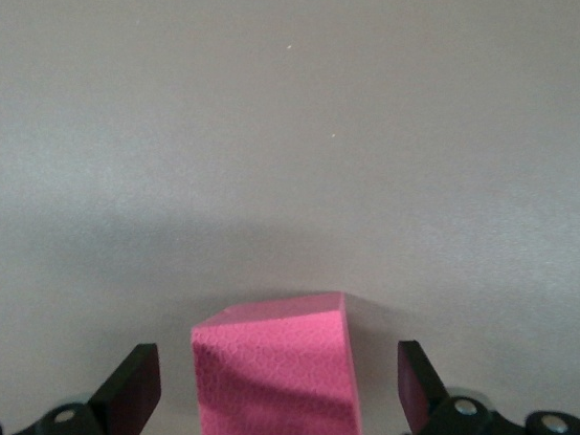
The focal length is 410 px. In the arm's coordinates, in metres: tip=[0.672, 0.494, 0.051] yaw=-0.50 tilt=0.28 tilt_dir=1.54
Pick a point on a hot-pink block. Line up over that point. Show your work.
Hot-pink block: at (277, 388)
Where the gripper would land: (279, 347)
Offset right in the image ≈ 0.001 m
Offset up in the image ≈ -0.014 m
Image right, in the arm's axes = (cos(yaw), sin(yaw)) = (cos(-0.50), sin(-0.50)) = (0.878, -0.479)
Image up, in the arm's axes = (-sin(yaw), cos(yaw)) = (0.479, 0.878)
Move = offset right × image right + offset up × image up = 0.001 × (0.878, -0.479) + (-0.014) × (0.479, 0.878) = (-0.006, -0.013) m
Target = tip + move = (0.672, 0.494) + (-0.006, -0.013) = (0.666, 0.481) m
Distance to move = √((-0.006)² + (-0.013)²) = 0.014 m
Lined up before the move (within 0.02 m)? 0.014 < 0.02, so yes
